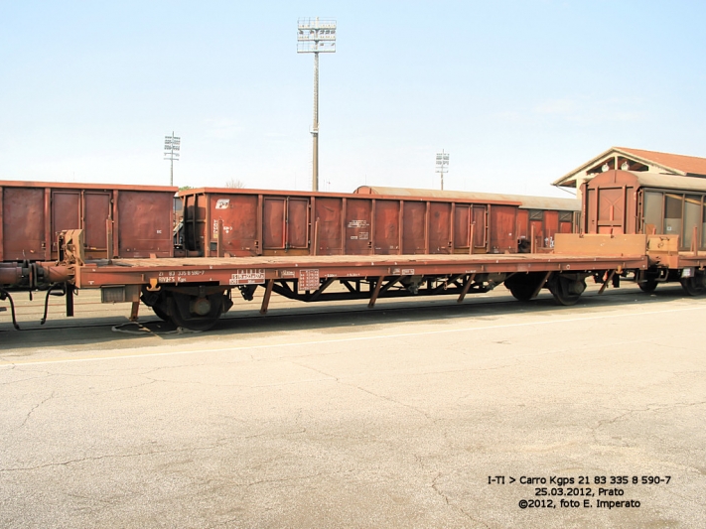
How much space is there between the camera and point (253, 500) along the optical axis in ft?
13.1

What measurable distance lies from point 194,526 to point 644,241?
15.9 m

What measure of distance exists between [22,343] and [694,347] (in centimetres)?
1042

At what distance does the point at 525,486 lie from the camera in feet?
14.2

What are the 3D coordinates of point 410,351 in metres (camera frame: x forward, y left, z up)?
(9.19, -0.85, -1.29)

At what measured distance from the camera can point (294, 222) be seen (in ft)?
50.6

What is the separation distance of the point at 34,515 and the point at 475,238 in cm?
1552

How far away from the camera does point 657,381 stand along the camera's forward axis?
7447 mm

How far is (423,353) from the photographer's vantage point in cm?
906

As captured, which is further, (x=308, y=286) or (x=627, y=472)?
(x=308, y=286)

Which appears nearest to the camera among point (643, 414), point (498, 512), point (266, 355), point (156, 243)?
point (498, 512)

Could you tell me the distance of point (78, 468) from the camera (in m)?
4.44

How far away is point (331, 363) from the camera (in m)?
8.28

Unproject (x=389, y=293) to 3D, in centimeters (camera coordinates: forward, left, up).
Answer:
(1312, -77, -61)

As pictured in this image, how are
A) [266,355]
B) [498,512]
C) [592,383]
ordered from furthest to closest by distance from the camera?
1. [266,355]
2. [592,383]
3. [498,512]

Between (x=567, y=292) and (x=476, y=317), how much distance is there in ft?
12.0

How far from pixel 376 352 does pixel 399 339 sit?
1.22 meters

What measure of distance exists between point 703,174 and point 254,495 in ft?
112

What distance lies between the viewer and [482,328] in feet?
38.4

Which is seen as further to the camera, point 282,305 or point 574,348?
point 282,305

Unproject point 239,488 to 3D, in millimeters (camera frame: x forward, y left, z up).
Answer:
(4172, 763, -1511)

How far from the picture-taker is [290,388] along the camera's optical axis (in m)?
6.87

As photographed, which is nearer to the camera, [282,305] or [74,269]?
[74,269]
